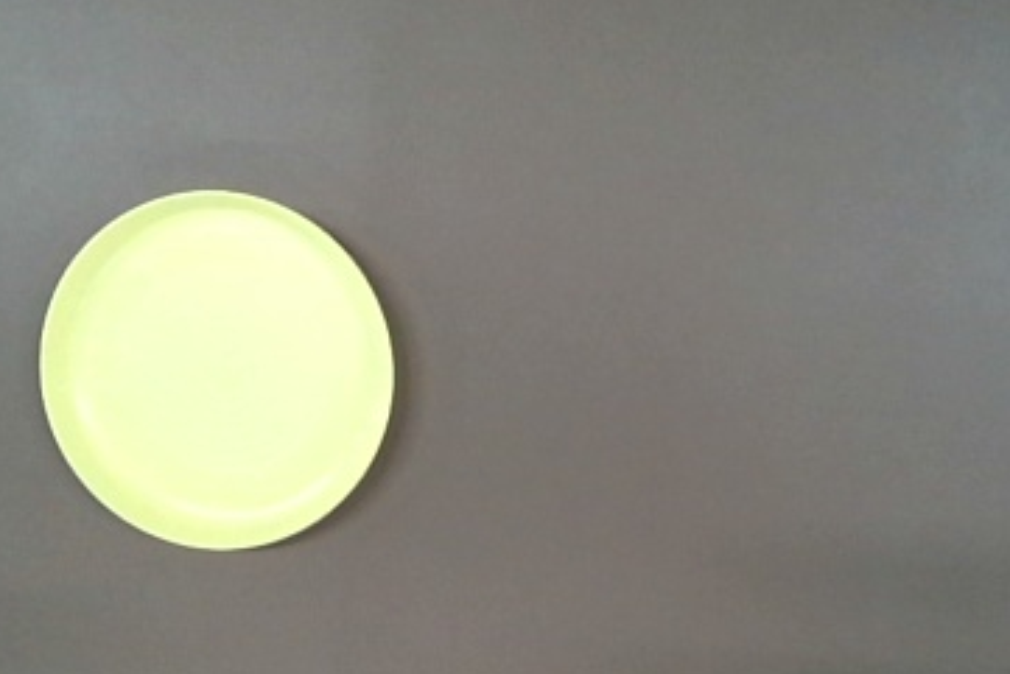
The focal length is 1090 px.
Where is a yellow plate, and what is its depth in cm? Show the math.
Position in the image: (219, 373)
Opposite edges: (216, 191), (216, 546)
Span in the image = 546 - 191 = 355 px
True span ≈ 18.4 cm
Depth = focal length * true span / span in the image = 1090 * 18.4 / 355 = 56.5 cm
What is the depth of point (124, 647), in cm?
59.5
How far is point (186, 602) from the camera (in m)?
0.589
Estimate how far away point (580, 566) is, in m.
0.569
